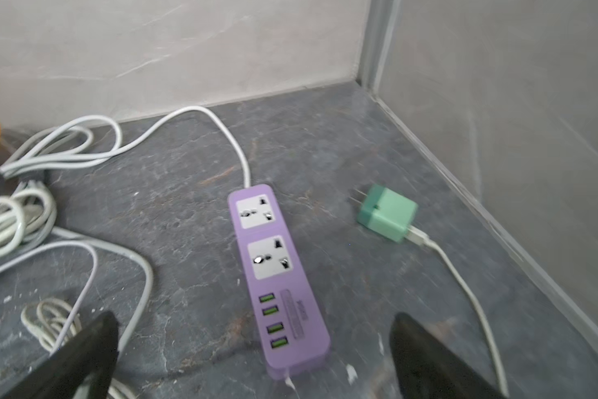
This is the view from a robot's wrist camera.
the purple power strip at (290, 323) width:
1.9 inches
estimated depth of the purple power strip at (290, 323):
8.3 inches
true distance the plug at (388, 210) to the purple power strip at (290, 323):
5.7 inches
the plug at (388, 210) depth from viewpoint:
10.9 inches
